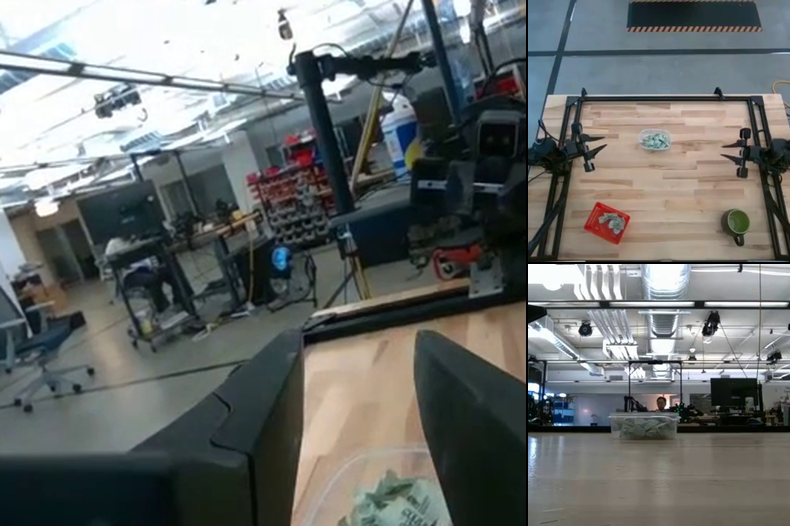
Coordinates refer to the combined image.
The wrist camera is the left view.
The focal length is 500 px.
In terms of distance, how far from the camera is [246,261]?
181.68 inches

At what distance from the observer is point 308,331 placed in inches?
29.03

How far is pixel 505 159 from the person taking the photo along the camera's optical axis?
529mm

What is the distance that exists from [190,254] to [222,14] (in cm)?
234.8

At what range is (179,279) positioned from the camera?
15.262 feet

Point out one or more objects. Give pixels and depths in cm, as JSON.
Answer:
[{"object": "tub", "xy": [395, 498], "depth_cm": 35.0}]

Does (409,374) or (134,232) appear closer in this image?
(409,374)

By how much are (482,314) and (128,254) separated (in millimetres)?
4160

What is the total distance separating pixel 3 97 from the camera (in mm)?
5255

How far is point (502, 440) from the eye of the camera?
0.209 feet

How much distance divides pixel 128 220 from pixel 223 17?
7.152 ft

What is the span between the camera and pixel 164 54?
5137mm

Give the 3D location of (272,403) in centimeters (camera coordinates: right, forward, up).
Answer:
(0.2, 7.1, -2.0)

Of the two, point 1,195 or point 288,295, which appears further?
point 1,195

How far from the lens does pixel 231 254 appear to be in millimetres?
4606

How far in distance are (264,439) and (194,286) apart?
5.064 metres

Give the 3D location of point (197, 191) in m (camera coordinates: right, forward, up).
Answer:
(-0.678, 5.396, 0.758)

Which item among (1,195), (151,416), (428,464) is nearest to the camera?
(428,464)
